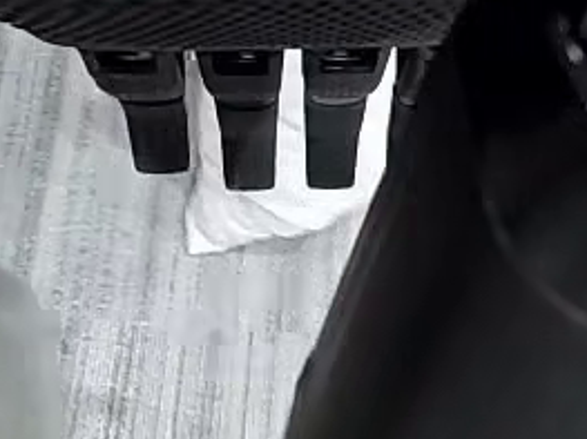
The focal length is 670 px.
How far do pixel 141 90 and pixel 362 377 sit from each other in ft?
0.29

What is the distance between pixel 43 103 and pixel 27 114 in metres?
0.02

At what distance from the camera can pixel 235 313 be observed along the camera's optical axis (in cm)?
68.6

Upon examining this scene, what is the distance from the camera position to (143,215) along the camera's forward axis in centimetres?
65.9

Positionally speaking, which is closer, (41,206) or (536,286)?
(536,286)

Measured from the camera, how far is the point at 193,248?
0.66m

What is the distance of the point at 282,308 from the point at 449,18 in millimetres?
607

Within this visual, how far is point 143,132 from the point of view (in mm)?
157

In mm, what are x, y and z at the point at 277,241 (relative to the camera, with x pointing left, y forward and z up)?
(15, 687, -21)

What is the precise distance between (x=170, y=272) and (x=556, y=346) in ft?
2.08

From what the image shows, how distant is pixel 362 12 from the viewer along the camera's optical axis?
0.08 metres

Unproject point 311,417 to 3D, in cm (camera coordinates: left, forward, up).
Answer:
(-0.2, 7.8, -2.1)

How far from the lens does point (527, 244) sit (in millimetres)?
51

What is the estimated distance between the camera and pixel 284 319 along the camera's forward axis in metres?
0.68

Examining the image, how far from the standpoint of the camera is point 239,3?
8.0 cm

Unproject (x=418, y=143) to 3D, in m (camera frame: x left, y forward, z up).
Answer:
(-0.011, 0.061, 0.007)

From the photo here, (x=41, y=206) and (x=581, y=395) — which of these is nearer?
(x=581, y=395)

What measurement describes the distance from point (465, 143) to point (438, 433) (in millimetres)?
25

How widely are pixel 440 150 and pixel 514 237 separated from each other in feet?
0.04

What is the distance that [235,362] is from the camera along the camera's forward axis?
26.91 inches
